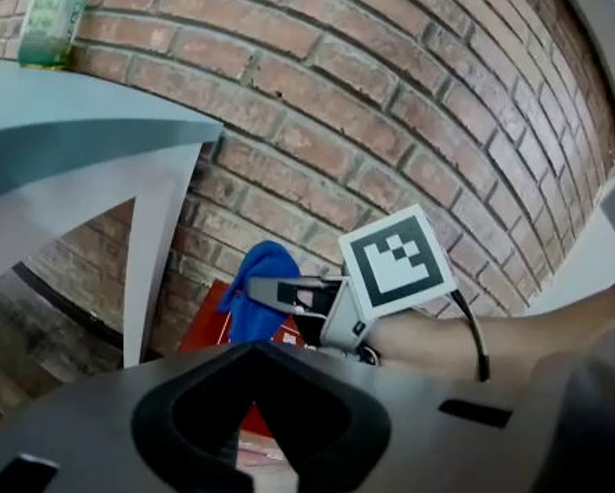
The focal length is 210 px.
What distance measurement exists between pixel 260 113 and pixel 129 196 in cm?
20.3

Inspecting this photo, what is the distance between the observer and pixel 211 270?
363mm

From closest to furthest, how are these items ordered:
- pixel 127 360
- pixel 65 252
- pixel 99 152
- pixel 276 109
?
pixel 99 152, pixel 276 109, pixel 65 252, pixel 127 360

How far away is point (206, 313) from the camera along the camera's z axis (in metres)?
0.259

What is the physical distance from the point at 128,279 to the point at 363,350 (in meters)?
0.364

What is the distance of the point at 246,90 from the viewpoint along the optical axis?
0.763 ft

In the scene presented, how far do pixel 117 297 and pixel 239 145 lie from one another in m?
0.494

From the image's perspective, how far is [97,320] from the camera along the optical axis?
427 millimetres

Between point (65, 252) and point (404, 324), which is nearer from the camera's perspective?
point (404, 324)

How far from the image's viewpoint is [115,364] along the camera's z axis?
441mm

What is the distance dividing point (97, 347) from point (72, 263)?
32.6 centimetres

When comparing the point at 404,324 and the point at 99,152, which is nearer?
the point at 99,152

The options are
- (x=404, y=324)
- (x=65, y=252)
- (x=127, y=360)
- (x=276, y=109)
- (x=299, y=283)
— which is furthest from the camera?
(x=127, y=360)

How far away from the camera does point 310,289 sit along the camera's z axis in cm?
18.2

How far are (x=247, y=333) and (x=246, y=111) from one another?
285 mm

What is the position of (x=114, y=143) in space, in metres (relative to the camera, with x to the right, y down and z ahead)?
(-0.103, -0.058, 0.076)

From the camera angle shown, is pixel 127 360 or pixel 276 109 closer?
pixel 276 109

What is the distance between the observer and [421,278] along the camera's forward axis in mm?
140

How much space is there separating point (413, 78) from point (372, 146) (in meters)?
0.118

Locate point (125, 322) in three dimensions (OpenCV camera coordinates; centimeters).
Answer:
(-37.9, 17.3, 32.6)

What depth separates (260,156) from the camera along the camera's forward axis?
0.906 ft

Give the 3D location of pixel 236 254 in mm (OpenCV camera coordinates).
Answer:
(-122, 15, 350)

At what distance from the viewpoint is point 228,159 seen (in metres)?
0.272
